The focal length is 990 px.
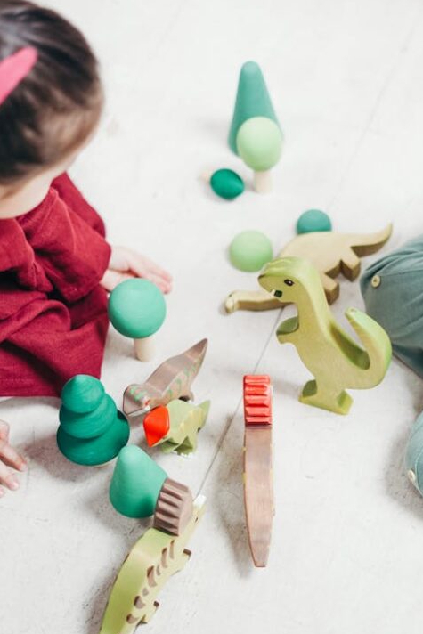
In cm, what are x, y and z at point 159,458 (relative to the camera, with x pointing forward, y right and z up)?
(101, -5, -14)

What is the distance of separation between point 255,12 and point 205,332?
0.51 meters

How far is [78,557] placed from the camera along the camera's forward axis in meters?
0.97

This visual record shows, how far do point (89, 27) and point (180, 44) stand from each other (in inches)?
5.3

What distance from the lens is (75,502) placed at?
100 cm

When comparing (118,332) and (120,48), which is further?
(120,48)

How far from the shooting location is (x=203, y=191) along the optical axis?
47.6 inches

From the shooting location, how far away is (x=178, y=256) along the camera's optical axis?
1160 millimetres

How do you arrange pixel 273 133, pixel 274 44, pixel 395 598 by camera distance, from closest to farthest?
pixel 395 598
pixel 273 133
pixel 274 44

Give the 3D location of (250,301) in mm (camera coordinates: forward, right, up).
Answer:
(1084, 43, 17)

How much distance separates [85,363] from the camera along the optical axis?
3.42 ft

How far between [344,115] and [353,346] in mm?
413

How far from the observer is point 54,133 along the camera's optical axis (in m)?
0.73

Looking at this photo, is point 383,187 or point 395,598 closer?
point 395,598

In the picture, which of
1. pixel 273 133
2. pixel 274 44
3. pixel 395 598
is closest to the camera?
pixel 395 598

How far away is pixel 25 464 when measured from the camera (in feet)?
3.39

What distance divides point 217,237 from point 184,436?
0.96ft

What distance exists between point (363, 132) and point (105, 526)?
59 cm

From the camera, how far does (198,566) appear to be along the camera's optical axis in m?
0.95

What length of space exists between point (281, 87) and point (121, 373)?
0.45 metres

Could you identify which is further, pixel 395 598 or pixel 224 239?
pixel 224 239

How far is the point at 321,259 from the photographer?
3.57 ft

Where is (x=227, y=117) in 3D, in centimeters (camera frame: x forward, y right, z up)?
(127, 2, 26)
